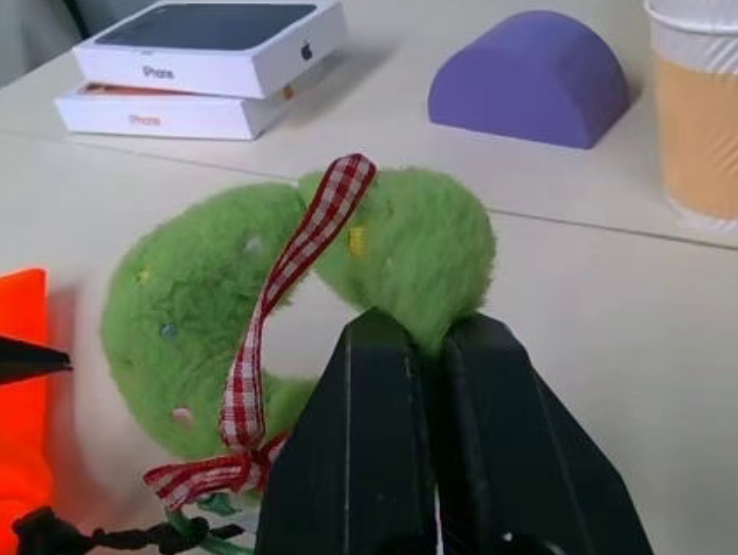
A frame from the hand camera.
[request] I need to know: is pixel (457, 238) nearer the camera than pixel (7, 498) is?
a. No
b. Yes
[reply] b
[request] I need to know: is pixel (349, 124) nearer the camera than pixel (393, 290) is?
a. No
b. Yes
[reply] a
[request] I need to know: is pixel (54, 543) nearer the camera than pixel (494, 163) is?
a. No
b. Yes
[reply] b
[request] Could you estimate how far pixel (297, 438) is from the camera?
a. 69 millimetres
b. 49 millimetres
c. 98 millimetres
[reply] a
